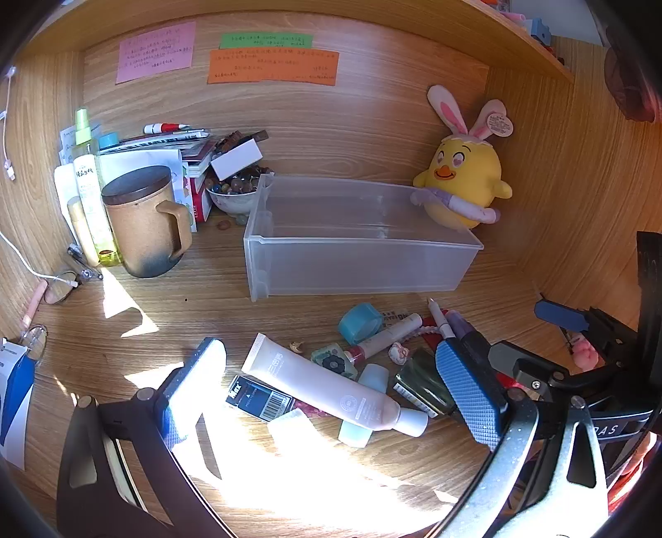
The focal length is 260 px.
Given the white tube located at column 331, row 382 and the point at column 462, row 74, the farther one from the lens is the point at column 462, row 74.
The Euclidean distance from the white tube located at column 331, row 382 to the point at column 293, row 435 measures 2.0 in.
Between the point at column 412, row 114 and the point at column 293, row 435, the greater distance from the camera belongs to the point at column 412, row 114.
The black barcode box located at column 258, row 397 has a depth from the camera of 6.7 in.
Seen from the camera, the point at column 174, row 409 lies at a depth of 2.4 in.
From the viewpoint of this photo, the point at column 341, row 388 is 6.8 in away.
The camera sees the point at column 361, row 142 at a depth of 16.7 in.
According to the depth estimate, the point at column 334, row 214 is 14.9 in from the camera.
